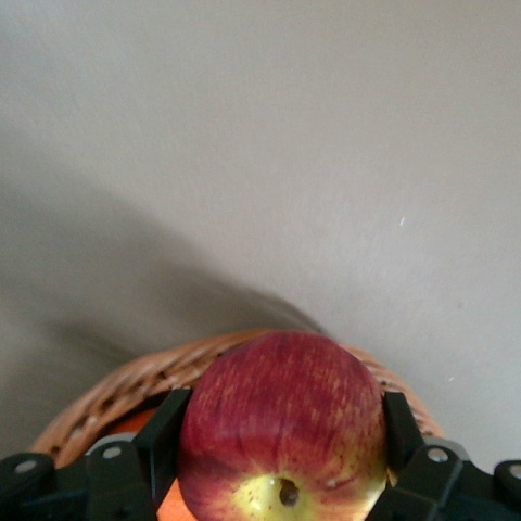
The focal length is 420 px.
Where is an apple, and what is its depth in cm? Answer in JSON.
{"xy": [283, 440], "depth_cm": 11.5}
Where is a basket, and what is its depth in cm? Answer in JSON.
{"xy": [149, 377], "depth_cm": 19.1}
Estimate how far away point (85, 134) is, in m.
0.219
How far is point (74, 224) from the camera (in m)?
0.227
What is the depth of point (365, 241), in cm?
28.0
